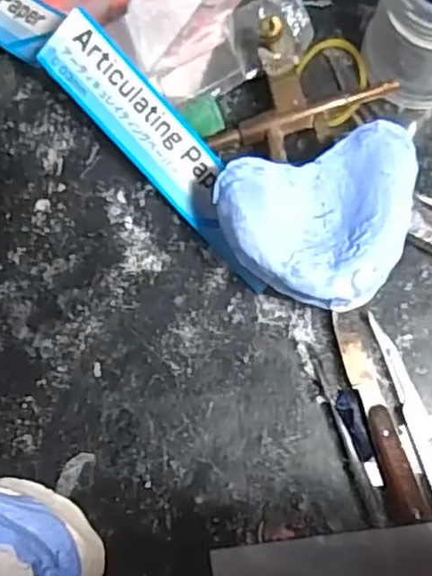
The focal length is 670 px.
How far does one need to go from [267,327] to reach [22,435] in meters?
0.101

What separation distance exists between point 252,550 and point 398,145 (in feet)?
0.489

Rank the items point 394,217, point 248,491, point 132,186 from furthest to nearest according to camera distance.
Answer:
point 132,186 > point 248,491 > point 394,217

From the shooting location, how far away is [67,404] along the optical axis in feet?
0.836

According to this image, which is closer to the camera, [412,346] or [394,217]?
[394,217]

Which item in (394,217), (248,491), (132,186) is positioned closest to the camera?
(394,217)

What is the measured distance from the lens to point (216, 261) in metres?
0.263

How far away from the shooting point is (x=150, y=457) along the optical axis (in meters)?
0.248

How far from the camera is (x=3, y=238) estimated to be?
27.0 centimetres

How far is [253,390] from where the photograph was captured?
0.829ft

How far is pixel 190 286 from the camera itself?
262mm

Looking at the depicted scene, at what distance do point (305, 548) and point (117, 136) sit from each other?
16.7 centimetres

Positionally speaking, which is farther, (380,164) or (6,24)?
(6,24)

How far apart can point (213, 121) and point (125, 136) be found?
34 millimetres

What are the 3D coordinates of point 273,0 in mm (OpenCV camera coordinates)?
(22, -107, 273)

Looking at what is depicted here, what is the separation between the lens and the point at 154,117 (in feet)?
0.864

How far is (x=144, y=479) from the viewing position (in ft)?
0.806

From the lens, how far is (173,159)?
10.33 inches

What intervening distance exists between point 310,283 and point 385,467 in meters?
0.076

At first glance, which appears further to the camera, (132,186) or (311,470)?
(132,186)

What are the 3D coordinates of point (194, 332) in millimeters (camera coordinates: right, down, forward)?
(-8, 17, 257)

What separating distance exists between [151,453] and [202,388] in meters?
0.031

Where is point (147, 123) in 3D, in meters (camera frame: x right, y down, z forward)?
(-0.025, -0.060, 0.263)
